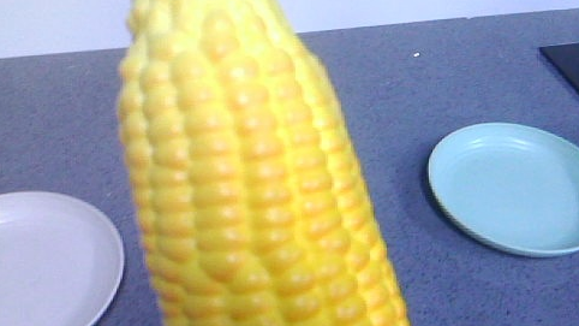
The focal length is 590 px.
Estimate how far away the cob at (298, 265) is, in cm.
10.2
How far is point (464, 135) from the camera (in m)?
0.674
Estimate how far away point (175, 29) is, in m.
0.090
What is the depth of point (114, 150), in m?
0.653
